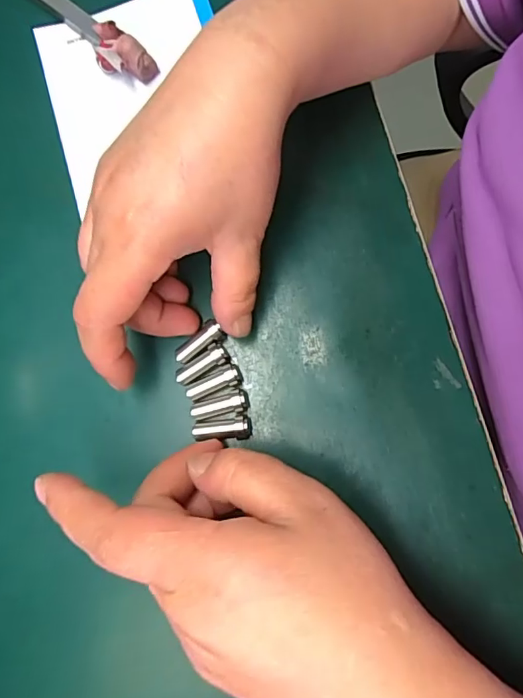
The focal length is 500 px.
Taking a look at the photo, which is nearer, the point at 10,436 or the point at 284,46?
the point at 284,46

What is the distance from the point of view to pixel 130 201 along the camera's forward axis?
0.180 m

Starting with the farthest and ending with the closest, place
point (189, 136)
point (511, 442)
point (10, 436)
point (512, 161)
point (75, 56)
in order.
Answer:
point (75, 56) → point (10, 436) → point (511, 442) → point (512, 161) → point (189, 136)

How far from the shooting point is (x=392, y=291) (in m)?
0.249

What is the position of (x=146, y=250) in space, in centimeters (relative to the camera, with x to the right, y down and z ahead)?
(-4.3, -3.7, 18.4)

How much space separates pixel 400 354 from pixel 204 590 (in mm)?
138

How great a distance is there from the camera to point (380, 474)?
0.791 feet

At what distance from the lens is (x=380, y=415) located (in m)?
0.243

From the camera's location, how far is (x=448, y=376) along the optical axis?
0.796ft

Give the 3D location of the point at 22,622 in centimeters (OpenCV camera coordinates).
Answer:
(-10.6, 12.0, 24.6)

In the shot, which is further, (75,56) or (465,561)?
(75,56)

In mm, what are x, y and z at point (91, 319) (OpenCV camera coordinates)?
(-65, -12, 195)

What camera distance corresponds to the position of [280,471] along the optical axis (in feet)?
0.640

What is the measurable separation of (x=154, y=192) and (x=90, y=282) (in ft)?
0.140

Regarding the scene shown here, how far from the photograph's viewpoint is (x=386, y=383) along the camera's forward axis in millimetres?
245

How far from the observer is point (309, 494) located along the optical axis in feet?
0.619

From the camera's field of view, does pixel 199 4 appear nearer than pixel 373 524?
No

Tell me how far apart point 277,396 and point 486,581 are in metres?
0.124

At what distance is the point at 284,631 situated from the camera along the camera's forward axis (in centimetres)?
16.4

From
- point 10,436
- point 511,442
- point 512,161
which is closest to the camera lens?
point 512,161

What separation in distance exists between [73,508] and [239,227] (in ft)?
0.392

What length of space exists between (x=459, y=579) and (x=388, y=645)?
8.5cm

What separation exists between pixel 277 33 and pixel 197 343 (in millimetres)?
142
